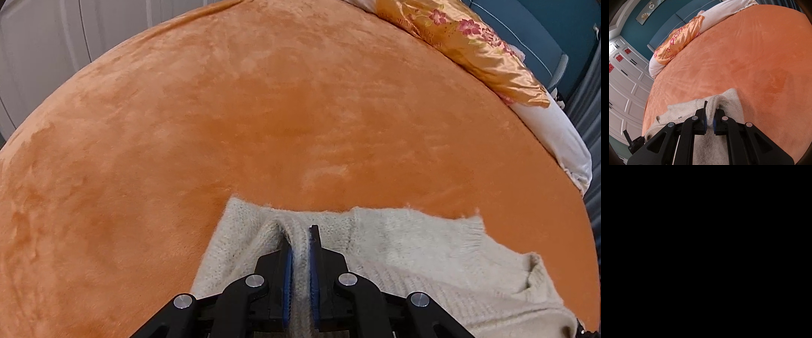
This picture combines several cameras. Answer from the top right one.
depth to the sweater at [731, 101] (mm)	136
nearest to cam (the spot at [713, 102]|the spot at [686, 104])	spot at [713, 102]
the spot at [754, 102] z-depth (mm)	114
